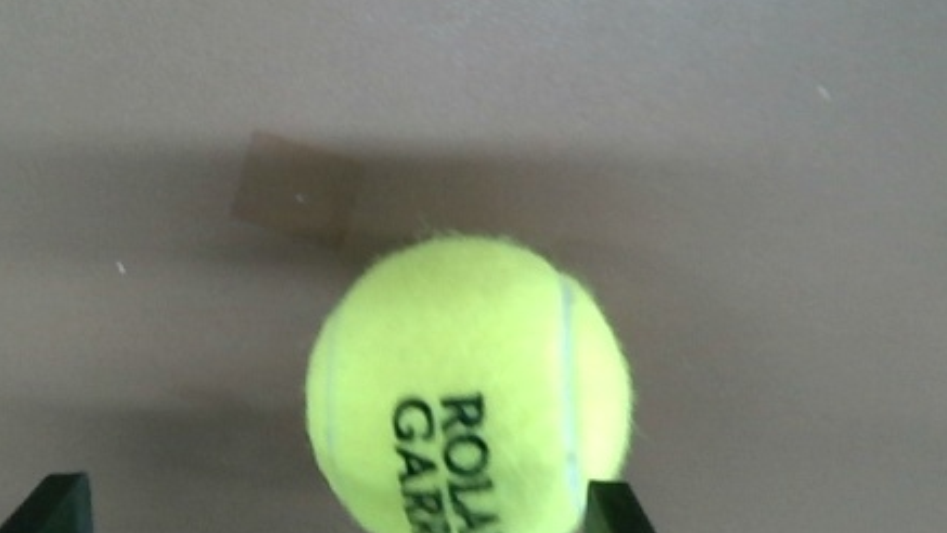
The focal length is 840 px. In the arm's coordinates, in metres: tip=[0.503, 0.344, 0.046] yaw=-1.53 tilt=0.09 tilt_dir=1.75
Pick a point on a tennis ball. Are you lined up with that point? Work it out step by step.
Tennis ball: at (469, 401)
Where the gripper would land: (346, 501)
Offset right in the picture ≈ 0.024 m
Offset up in the picture ≈ 0.024 m
Picture right, in the arm's axes = (cos(yaw), sin(yaw)) = (cos(-1.53), sin(-1.53)) = (0.041, -0.999)
Picture up, in the arm's axes = (-sin(yaw), cos(yaw)) = (0.999, 0.041)
Move = offset right × picture right + offset up × picture up = 0.024 × (0.041, -0.999) + 0.024 × (0.999, 0.041) = (0.025, -0.023) m
New position = tip + move = (0.503, 0.344) + (0.025, -0.023) = (0.528, 0.321) m
Distance to move = √(0.025² + (-0.023)²) = 0.034 m
Lined up (within 0.02 m)? 0.034 ≥ 0.02, so no
